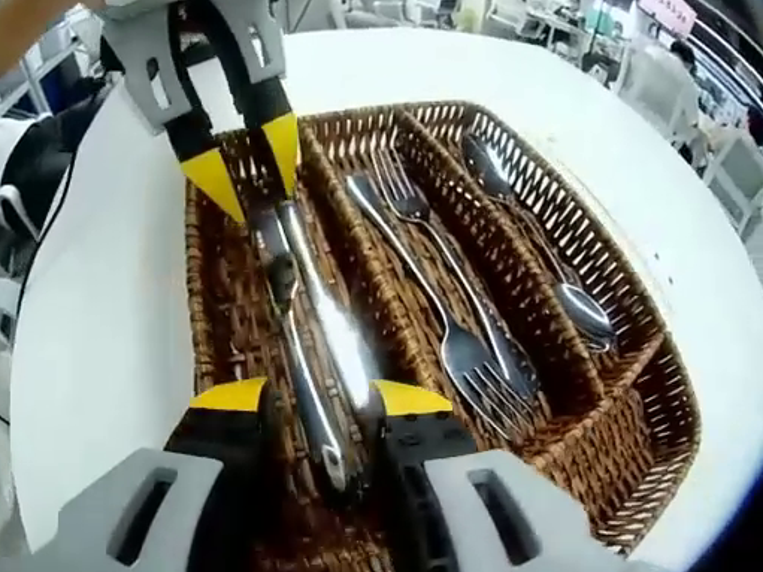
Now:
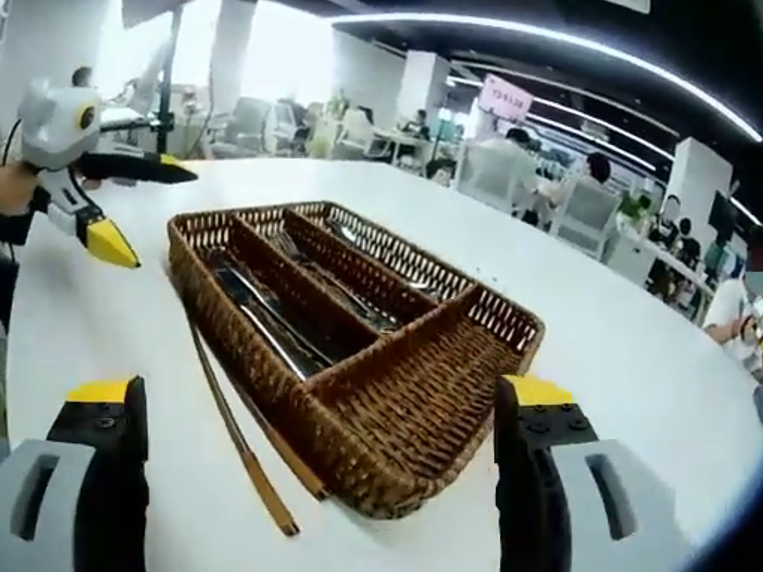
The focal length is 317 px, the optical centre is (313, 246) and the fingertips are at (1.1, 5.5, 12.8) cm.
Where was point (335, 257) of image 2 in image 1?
[461, 204]
